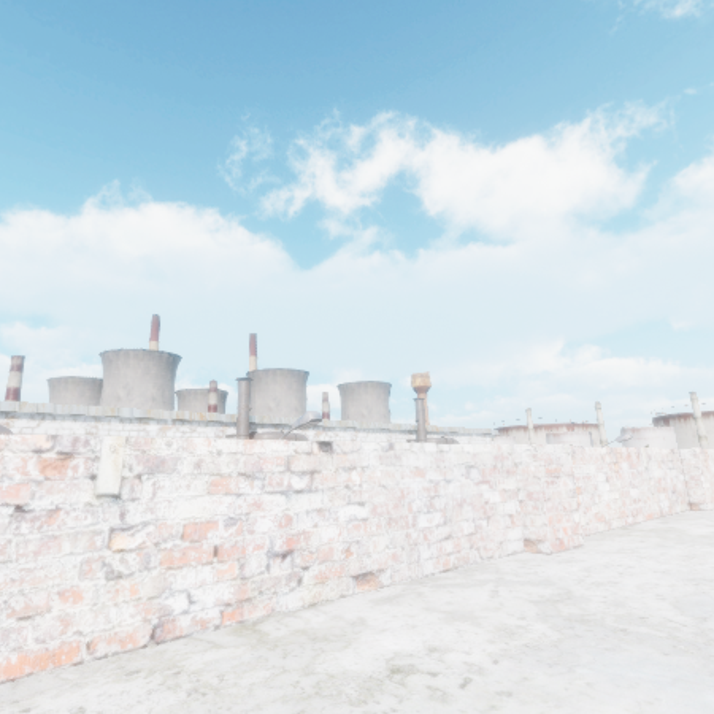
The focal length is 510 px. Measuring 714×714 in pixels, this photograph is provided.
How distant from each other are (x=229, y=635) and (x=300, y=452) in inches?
34.7

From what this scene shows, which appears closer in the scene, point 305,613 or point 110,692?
point 110,692

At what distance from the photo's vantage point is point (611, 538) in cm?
477

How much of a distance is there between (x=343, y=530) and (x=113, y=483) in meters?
1.29

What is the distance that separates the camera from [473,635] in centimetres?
215

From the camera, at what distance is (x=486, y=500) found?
3.86m

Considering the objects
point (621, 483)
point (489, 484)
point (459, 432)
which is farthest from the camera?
point (459, 432)

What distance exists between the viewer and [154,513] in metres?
2.09

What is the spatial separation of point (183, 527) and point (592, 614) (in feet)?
6.12

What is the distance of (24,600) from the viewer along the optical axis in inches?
67.9

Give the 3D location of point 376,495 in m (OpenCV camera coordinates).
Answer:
(0.10, 0.81, 3.05)

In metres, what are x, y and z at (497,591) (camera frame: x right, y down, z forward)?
(0.74, 1.26, 2.89)

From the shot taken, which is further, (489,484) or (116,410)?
(116,410)

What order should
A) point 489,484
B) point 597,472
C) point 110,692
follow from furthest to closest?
point 597,472
point 489,484
point 110,692

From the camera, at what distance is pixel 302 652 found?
1951 millimetres

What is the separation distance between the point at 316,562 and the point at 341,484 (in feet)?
1.38

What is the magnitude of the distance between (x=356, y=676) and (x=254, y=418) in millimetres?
24188

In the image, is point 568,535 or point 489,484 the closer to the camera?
point 489,484

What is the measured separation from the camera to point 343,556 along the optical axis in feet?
9.15

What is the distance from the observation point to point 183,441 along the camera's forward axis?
7.32ft

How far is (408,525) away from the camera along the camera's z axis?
3203mm

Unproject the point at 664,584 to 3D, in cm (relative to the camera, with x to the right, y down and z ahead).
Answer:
(167, 125, 302)

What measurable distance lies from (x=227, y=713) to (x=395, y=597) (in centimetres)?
142
